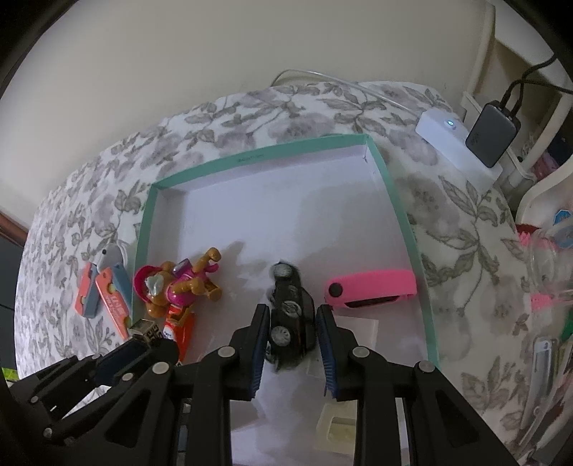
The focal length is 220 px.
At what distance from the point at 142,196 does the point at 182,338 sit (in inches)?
7.91

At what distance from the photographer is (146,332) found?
0.363 ft

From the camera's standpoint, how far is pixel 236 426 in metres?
0.136

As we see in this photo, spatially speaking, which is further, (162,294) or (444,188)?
(444,188)

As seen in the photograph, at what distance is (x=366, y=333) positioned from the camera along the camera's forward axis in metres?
0.126

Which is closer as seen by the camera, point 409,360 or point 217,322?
point 409,360

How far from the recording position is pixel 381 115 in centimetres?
22.7

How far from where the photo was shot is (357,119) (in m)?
0.228

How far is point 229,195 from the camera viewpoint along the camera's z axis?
0.208 metres

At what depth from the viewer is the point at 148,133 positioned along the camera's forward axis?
0.980 feet

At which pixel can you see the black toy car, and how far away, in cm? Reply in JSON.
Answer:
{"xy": [290, 315], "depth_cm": 12.4}

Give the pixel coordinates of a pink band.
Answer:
(372, 288)

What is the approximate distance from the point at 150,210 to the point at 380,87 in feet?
1.192

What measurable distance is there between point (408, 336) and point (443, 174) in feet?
0.575

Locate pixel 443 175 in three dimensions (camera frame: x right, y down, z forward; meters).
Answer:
(0.167, -0.083, 0.187)

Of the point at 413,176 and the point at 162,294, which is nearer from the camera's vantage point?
the point at 162,294

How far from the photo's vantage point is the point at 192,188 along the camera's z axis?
21.7cm

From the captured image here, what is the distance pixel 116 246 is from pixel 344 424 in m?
0.274

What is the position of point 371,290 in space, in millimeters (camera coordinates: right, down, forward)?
(45, 21, 116)
